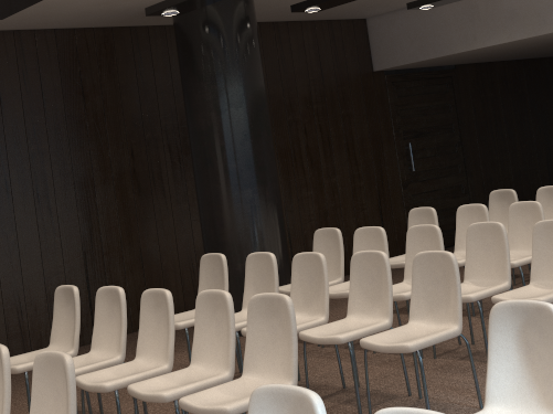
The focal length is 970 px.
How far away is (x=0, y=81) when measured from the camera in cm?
939

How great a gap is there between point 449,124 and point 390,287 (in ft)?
24.3

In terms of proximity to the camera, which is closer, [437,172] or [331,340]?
[331,340]

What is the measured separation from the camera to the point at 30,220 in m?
9.55

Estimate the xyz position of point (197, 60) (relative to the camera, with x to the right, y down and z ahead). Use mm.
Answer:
(-736, -1361, 8929)

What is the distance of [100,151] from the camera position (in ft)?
32.8

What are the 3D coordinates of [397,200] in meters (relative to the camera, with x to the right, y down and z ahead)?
(1.57, -0.09, 12.51)

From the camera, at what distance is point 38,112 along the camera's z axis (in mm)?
9613

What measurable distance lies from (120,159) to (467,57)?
15.8 ft

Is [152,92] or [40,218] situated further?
[152,92]

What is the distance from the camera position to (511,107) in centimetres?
1399

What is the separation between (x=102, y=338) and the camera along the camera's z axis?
6.66 m

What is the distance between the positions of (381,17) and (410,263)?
5.29 m

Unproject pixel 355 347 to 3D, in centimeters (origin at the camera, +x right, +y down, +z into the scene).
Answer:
(64, 110, 783)

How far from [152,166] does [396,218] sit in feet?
11.8

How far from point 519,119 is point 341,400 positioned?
8.73 metres

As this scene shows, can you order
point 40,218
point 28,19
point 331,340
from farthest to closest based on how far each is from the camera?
1. point 40,218
2. point 28,19
3. point 331,340

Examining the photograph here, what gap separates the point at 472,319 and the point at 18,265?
14.1 ft

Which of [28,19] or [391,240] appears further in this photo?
[391,240]

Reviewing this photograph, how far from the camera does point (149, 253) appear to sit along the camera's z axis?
33.8 feet

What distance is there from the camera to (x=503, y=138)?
1385cm

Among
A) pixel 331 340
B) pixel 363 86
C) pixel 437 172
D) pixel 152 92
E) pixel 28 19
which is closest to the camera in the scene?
pixel 331 340

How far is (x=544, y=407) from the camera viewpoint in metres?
3.82
